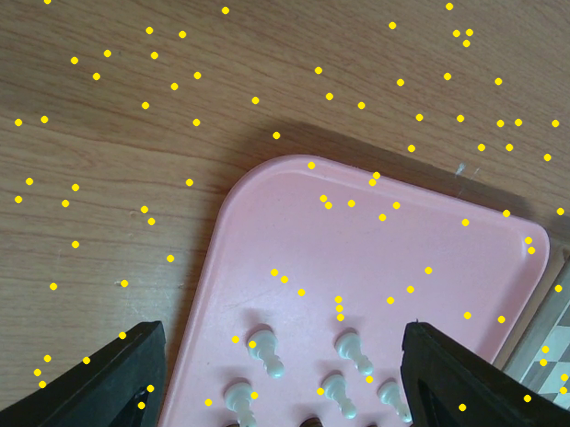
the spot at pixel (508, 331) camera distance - 245 millimetres
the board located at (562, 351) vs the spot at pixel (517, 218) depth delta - 55 millimetres
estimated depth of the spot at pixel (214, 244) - 143 millimetres
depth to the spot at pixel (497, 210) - 218 millimetres
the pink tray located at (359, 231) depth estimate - 182 millimetres
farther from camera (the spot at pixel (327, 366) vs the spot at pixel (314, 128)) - the spot at pixel (327, 366)
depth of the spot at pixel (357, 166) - 171 millimetres
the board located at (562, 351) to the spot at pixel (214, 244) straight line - 277 millimetres
